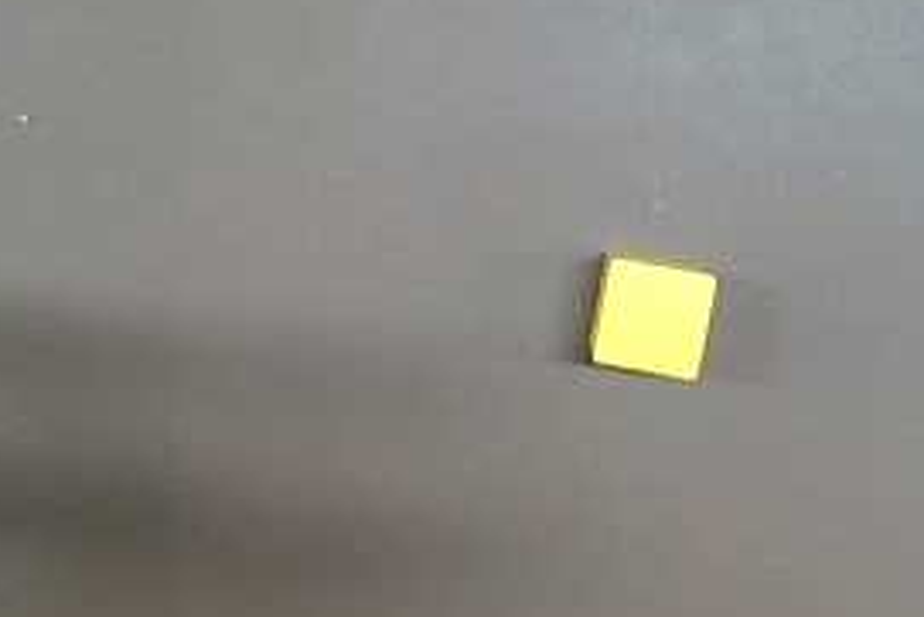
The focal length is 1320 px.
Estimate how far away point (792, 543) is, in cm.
68.0
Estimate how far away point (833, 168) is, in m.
0.65
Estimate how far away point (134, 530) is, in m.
0.69
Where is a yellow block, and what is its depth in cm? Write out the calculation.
Position in the image: (649, 311)
Endpoints: (642, 373), (662, 262)
Size in pixels = √((662 - 642)² + (373 - 262)²) = 113 px
Actual size ≈ 5.2 cm
Depth = focal length · actual size / size in pixels = 1320 · 5.2 / 113 = 60.7 cm
